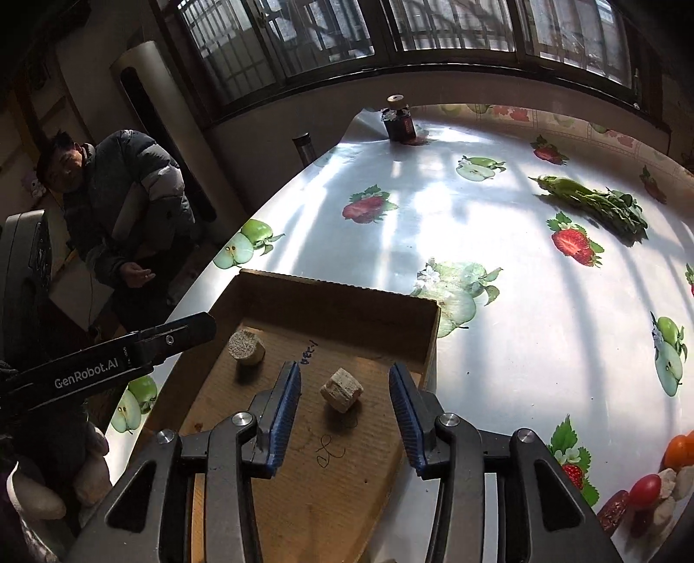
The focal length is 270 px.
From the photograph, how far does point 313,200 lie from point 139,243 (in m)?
0.78

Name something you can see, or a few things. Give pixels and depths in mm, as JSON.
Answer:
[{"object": "fruit-print tablecloth", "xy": [499, 243], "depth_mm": 238}]

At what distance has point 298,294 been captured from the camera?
0.24m

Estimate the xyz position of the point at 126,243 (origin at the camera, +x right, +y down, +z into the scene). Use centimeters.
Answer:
(-77.8, -20.0, 70.9)

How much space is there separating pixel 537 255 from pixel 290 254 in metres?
0.28

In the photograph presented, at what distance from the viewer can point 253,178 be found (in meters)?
1.67

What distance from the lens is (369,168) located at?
40.9 centimetres

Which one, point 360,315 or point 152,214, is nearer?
point 360,315

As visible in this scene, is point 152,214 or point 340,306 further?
point 152,214

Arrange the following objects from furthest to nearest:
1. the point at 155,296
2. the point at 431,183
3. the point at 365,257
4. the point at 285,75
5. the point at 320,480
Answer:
the point at 285,75
the point at 155,296
the point at 431,183
the point at 365,257
the point at 320,480

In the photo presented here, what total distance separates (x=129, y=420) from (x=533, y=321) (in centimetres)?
43.0

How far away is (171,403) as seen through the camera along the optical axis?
0.20 meters

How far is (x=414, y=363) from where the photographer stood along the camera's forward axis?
0.19m

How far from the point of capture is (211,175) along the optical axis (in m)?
1.54

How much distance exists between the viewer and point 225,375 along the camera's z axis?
0.757 feet

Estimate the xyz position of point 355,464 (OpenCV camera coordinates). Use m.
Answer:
(0.008, 0.113, 0.157)

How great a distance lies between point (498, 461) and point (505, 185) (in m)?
0.36

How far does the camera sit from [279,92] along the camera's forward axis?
3.872ft
